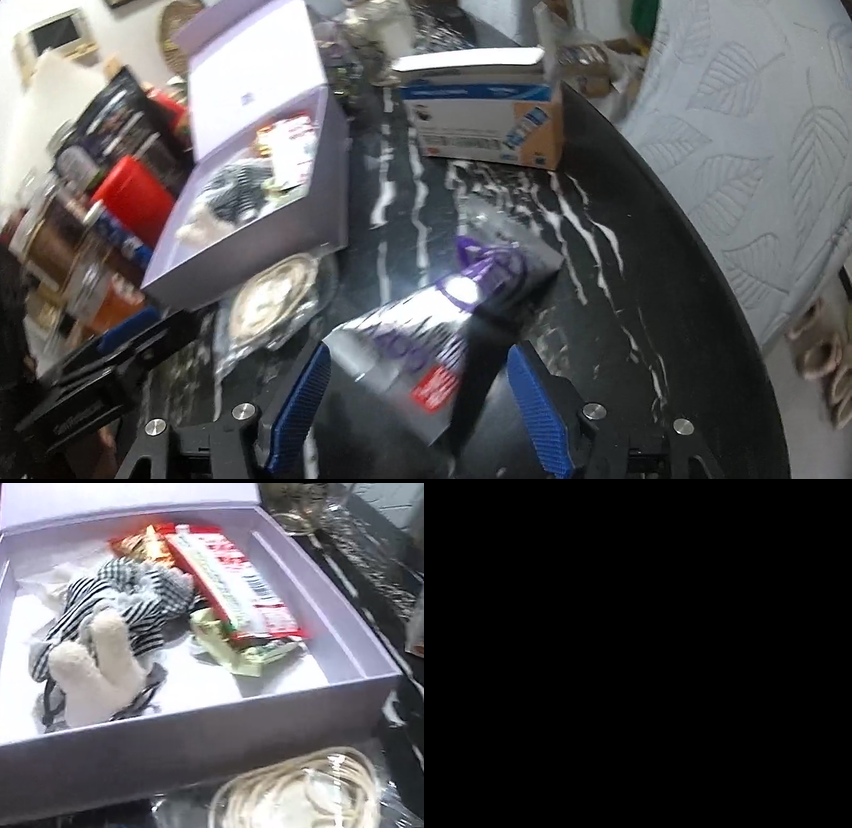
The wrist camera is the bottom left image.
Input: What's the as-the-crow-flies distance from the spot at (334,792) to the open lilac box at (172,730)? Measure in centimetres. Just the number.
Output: 8.1
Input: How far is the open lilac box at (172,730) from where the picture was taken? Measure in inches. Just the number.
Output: 6.5
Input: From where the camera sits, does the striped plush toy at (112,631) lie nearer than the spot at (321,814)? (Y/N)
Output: N
